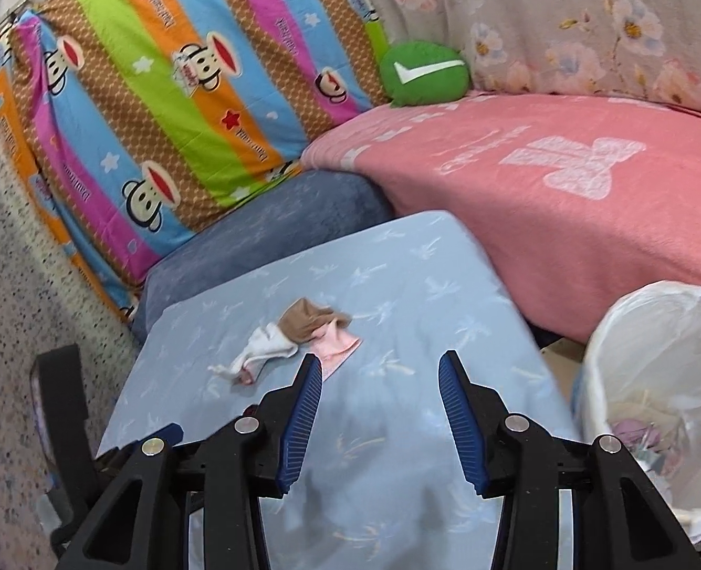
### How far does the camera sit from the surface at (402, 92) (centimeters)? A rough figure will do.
About 111 centimeters.

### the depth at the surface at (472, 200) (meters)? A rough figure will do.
About 0.50 meters.

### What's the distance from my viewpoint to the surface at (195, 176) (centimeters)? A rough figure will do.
About 93 centimeters.

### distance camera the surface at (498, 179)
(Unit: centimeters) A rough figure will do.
About 46 centimeters.

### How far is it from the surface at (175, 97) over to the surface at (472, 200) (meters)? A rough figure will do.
About 0.91 meters.

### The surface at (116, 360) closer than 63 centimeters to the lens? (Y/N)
N.

